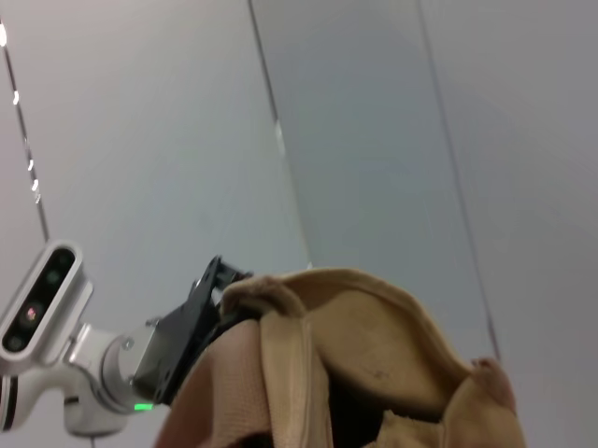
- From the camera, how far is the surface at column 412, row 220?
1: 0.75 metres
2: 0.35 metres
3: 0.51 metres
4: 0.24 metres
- 1: 0.75 metres
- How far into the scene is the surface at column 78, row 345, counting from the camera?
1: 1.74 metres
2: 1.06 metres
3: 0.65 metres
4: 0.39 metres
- 4: 0.39 metres
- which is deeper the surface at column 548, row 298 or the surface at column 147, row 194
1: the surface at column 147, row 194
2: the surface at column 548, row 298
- 1: the surface at column 147, row 194
